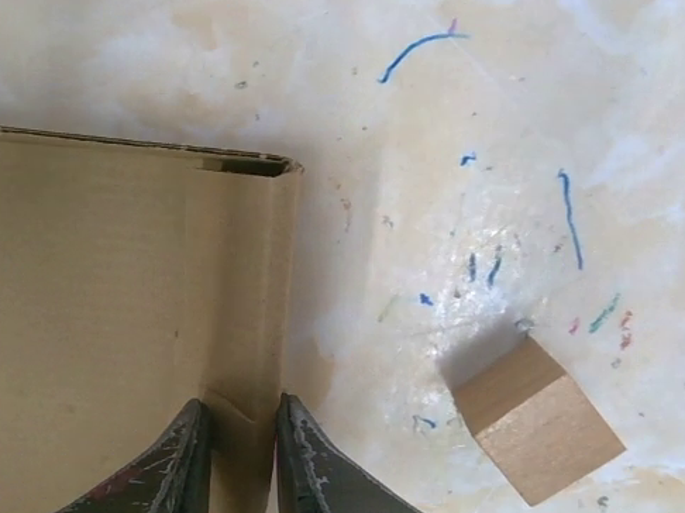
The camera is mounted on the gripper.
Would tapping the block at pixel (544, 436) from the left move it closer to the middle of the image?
no
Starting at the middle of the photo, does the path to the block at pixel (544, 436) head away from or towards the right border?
towards
